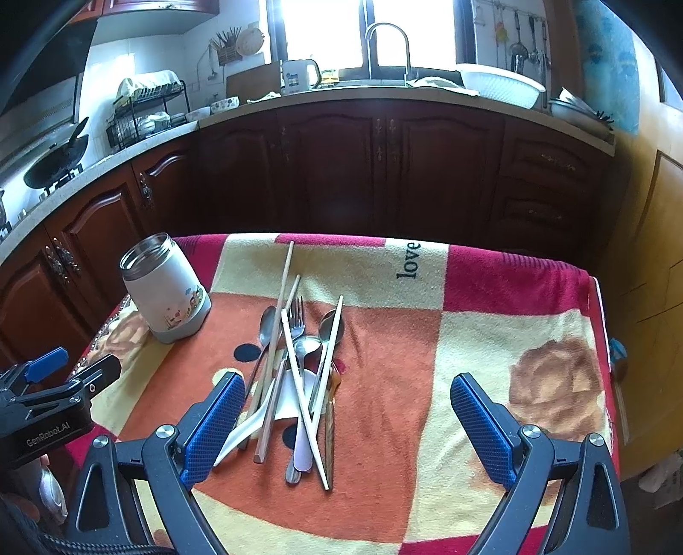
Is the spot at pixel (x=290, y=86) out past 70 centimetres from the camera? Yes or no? yes
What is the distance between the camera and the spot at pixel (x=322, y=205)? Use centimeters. about 104.3 centimetres
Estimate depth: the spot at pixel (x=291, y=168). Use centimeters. about 94.6 centimetres
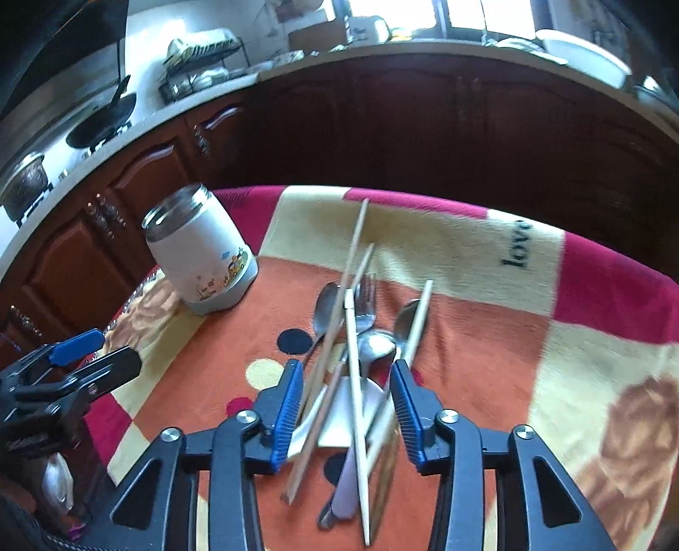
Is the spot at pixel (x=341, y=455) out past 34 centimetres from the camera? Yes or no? no
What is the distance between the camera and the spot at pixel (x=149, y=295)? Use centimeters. about 35.0 centimetres
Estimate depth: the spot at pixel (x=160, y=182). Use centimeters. about 64.1 centimetres
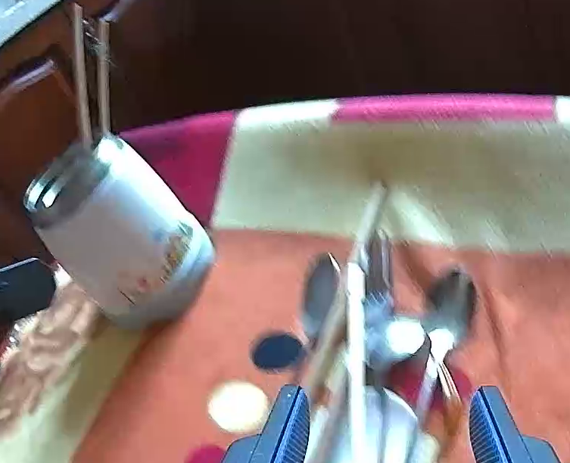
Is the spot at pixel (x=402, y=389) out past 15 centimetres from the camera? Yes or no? yes
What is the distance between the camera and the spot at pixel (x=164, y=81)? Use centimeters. about 107.9 centimetres
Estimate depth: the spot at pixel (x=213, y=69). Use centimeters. about 119.9 centimetres
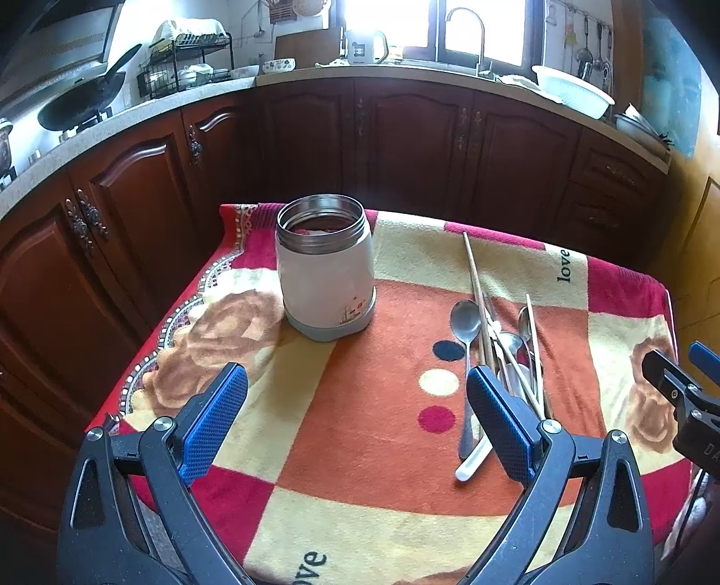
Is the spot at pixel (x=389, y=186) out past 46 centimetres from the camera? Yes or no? yes
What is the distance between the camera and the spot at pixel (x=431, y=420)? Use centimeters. about 23.6 centimetres
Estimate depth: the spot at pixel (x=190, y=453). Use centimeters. about 6.2 centimetres
